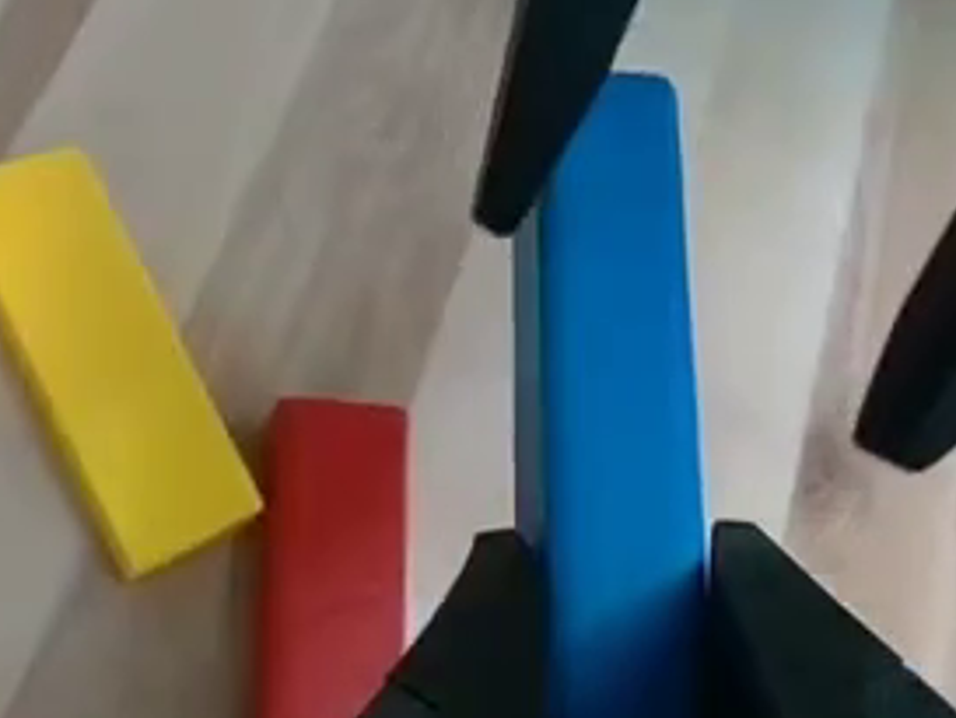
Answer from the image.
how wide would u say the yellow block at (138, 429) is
The width across the yellow block at (138, 429) works out to 0.026 metres.
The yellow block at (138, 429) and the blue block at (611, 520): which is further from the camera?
Between the yellow block at (138, 429) and the blue block at (611, 520), the one lying at greater depth is the yellow block.
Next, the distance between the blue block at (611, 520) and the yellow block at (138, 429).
Measured point to point, the blue block at (611, 520) and the yellow block at (138, 429) are 0.114 metres apart.
